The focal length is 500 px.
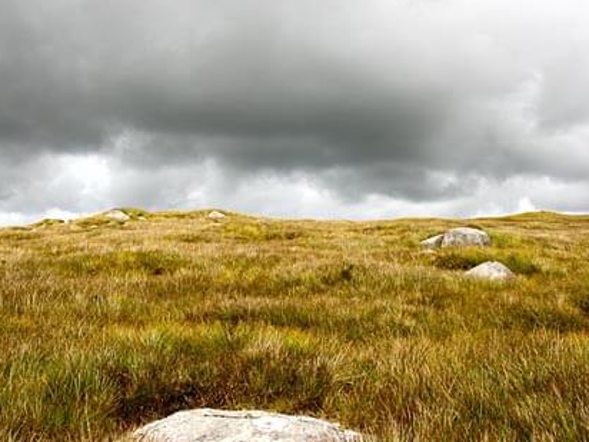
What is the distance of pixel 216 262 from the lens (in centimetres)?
1201

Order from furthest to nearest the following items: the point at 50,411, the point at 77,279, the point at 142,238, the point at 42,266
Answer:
the point at 142,238 > the point at 42,266 > the point at 77,279 > the point at 50,411

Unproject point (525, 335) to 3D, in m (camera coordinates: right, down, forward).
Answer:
(2.84, 1.41, 5.97)

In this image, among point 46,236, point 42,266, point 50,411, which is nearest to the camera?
point 50,411

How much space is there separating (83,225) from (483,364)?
138ft

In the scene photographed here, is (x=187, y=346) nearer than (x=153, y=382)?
No

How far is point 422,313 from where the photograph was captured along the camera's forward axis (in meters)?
7.18

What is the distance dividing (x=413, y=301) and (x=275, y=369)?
4417 millimetres

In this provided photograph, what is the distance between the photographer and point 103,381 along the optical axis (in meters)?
3.96

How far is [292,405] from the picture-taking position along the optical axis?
389 cm

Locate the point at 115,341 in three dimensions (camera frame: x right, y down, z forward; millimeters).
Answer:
(-1719, 1159, 4993)

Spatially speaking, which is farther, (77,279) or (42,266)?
(42,266)

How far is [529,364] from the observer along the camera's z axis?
418 centimetres

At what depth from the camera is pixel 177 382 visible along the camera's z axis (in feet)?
13.6

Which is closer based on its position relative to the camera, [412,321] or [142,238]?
[412,321]

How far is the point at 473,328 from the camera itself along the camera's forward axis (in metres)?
6.49

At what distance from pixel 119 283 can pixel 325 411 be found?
6.50 meters

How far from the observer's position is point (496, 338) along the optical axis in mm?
5599

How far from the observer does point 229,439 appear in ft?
9.48

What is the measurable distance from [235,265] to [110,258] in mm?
3172

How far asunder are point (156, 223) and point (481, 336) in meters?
33.1

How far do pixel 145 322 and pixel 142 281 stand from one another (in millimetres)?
3426

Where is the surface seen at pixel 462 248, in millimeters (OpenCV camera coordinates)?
(4782, 779, 13888)
